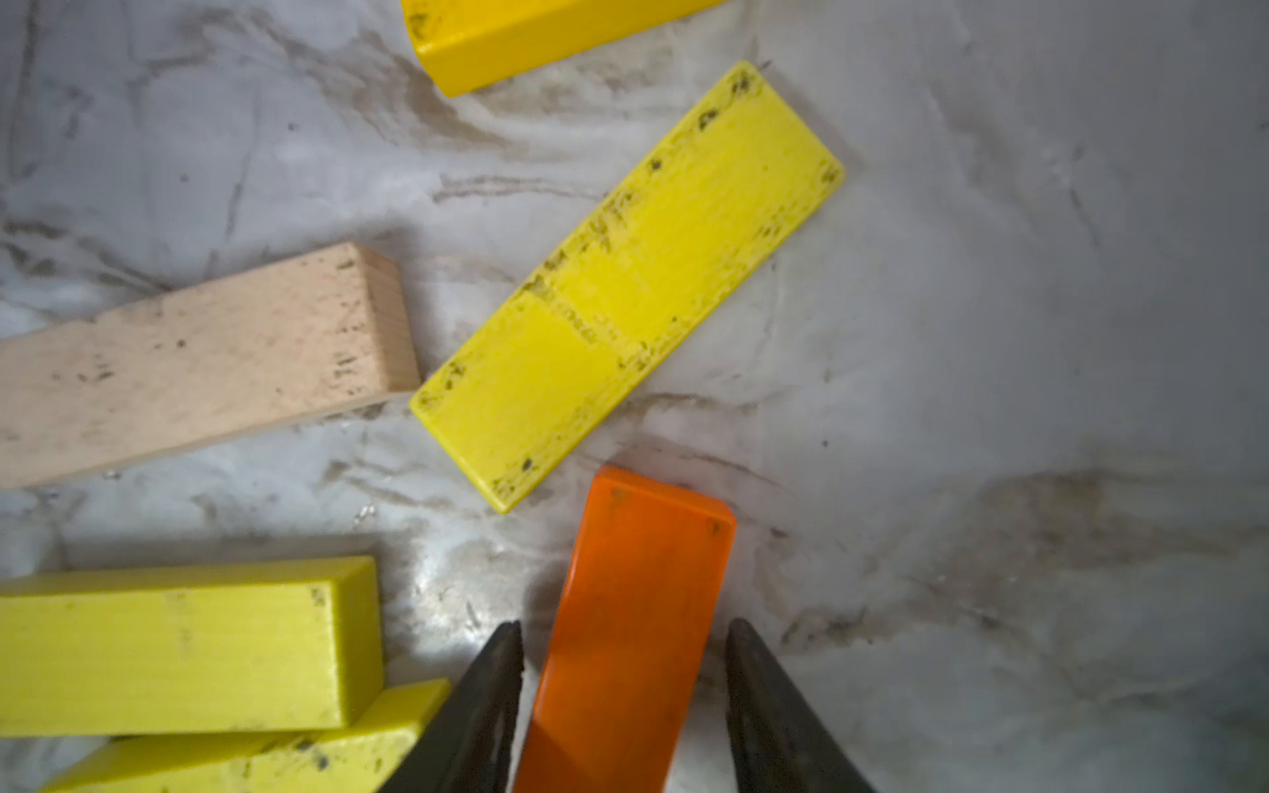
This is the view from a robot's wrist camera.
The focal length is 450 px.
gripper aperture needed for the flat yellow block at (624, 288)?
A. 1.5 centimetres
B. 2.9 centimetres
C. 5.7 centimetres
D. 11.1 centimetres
B
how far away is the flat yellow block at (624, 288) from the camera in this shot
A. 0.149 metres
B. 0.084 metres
B
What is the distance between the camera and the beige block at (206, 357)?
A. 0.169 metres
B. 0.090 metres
B
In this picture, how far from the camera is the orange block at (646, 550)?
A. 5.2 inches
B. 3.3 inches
B
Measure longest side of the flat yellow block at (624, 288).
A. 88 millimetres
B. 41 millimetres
A
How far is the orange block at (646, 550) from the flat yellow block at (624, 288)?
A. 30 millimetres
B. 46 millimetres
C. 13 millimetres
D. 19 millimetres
B
